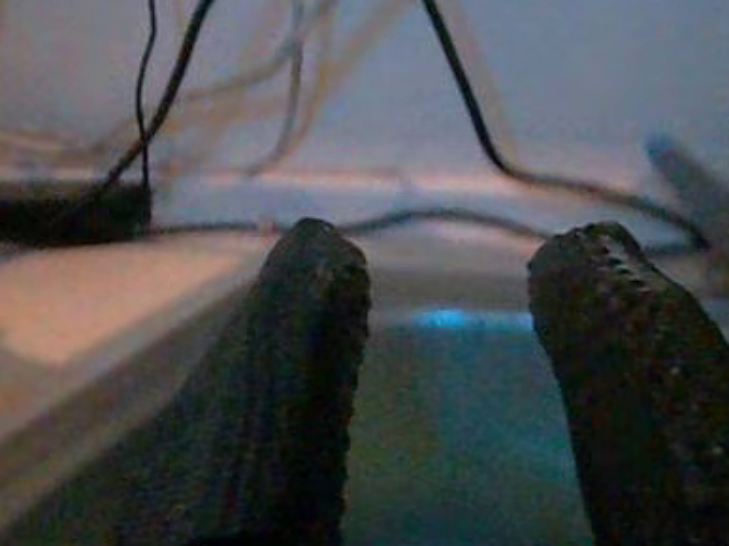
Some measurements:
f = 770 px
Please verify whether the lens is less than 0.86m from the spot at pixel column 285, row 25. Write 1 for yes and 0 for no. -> 1
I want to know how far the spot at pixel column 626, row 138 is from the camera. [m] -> The spot at pixel column 626, row 138 sits about 0.40m away.
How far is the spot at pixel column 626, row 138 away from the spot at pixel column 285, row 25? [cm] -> Around 22cm, point to point.
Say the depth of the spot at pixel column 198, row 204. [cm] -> Somewhere near 53cm.
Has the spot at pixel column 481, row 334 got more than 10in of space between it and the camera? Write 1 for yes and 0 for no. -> 1
